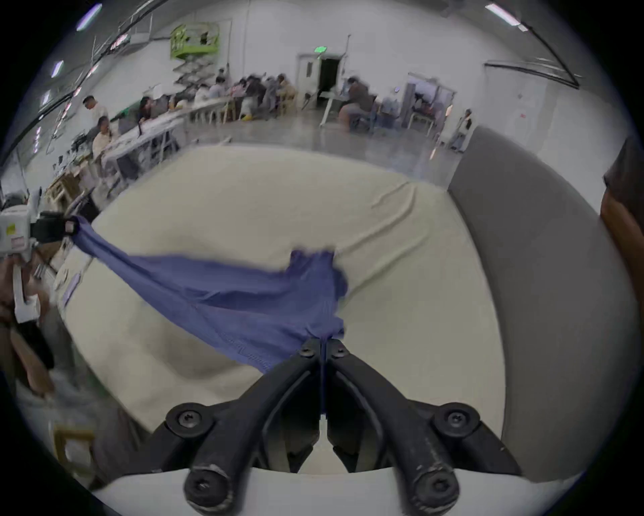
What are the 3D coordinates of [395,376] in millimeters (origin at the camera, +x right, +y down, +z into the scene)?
(165, 264, 353)

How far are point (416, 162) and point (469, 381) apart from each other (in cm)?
343.3

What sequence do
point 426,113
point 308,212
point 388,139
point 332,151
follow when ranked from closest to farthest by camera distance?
point 308,212 < point 332,151 < point 388,139 < point 426,113

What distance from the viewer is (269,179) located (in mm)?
795

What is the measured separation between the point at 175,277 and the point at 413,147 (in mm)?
4757

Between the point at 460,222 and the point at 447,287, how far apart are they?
1.547 ft

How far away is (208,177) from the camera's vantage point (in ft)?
2.548

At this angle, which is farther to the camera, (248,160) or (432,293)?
(248,160)

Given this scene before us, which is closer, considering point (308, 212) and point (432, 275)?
point (432, 275)

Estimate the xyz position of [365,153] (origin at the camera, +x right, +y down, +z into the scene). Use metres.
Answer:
(0.653, -1.582, 2.567)

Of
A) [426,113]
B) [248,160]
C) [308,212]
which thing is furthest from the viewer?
[426,113]

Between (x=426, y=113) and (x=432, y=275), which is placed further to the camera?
(x=426, y=113)

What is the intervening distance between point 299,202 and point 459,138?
23.779ft

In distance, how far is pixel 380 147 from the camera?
2.995 meters

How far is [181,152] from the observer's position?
3.371 feet

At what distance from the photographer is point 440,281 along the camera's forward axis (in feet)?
1.751

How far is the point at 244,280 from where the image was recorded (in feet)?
1.444

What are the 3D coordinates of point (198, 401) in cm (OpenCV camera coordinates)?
(-25.7, 29.9, 26.7)

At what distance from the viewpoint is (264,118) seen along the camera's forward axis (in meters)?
3.598

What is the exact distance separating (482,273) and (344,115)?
380.3 centimetres

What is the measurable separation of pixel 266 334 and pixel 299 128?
13.043 feet

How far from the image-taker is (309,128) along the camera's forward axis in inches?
128.86

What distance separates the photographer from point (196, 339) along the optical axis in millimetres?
349
